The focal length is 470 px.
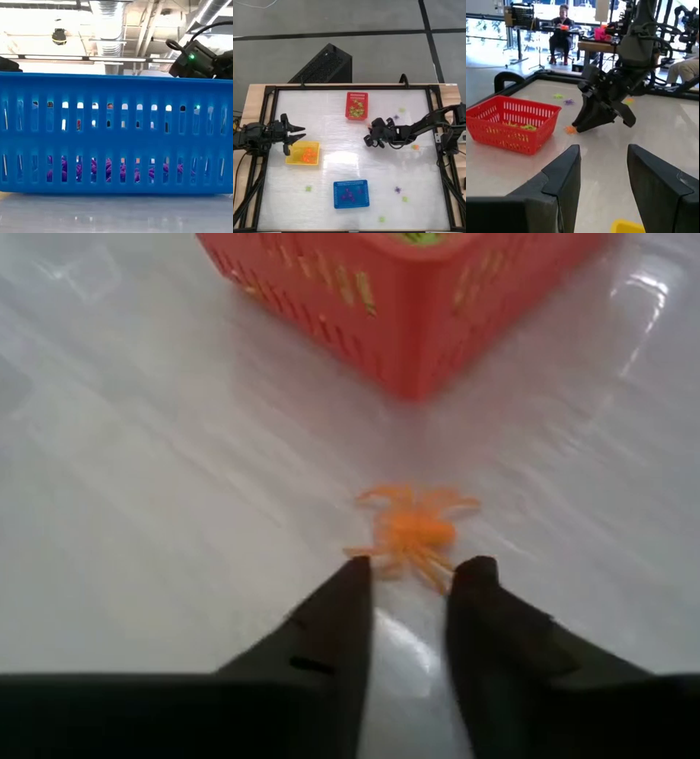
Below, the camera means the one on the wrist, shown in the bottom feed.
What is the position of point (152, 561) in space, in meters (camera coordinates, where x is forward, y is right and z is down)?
(0.118, -0.049, 0.016)

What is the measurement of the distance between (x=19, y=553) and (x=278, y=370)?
0.084 metres

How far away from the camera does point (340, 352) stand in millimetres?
139

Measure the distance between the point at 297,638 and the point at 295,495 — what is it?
0.060 meters

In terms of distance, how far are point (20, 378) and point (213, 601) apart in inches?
4.03

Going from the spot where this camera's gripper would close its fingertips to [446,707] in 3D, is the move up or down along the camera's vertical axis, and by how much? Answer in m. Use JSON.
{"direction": "down", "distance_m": 0.026}

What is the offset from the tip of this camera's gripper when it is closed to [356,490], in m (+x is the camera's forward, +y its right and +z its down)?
(0.014, -0.013, -0.020)

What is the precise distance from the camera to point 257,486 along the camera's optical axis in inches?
4.94

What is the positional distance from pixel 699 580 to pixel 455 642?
62 mm

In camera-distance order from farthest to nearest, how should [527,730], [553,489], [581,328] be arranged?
[581,328] > [553,489] > [527,730]

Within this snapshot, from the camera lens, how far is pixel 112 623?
111 millimetres

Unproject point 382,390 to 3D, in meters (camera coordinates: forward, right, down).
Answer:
(0.137, 0.010, -0.031)

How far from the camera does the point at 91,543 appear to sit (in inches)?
4.78

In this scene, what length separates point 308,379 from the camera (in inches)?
5.57

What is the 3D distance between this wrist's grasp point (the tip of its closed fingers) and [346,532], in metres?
0.020

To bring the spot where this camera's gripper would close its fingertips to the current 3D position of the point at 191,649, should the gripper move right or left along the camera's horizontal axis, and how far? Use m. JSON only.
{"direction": "left", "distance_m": 0.050}

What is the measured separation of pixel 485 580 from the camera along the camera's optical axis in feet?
0.306

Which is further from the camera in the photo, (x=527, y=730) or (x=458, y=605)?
(x=458, y=605)

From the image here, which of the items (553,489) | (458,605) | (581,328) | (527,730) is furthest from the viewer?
(581,328)

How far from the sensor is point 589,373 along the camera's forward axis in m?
0.135

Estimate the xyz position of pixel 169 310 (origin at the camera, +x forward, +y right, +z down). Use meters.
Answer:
(0.160, -0.060, -0.062)

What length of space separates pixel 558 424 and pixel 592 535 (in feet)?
0.109

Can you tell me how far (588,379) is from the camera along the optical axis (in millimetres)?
134

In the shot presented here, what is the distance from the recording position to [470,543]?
114 mm

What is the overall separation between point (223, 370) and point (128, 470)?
4.1 cm

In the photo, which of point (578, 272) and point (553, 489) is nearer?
point (553, 489)
